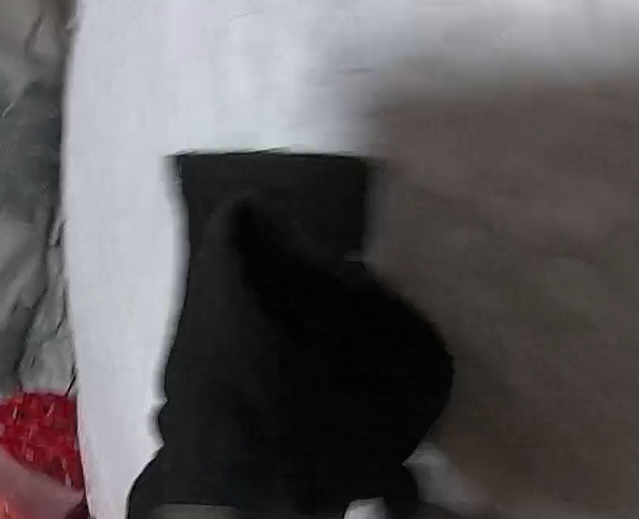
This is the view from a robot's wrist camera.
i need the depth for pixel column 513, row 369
10.4cm.

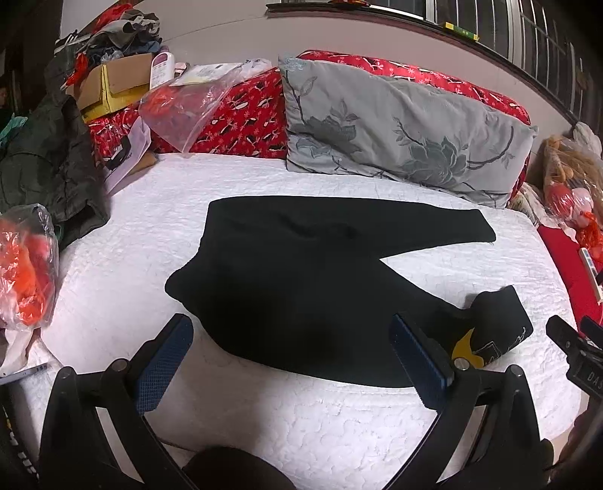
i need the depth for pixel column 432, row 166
43.1cm.

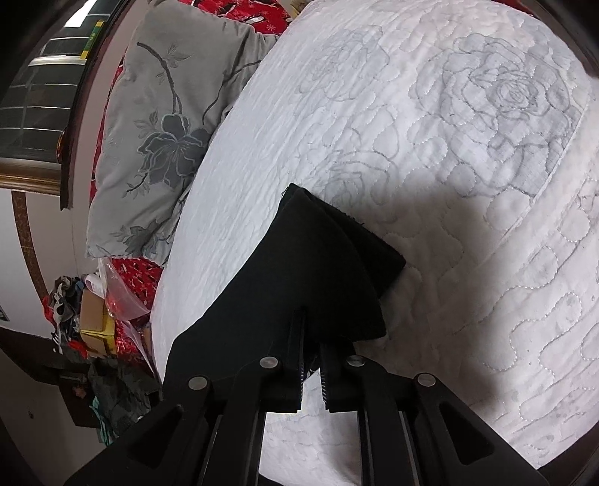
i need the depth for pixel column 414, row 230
10.1cm.

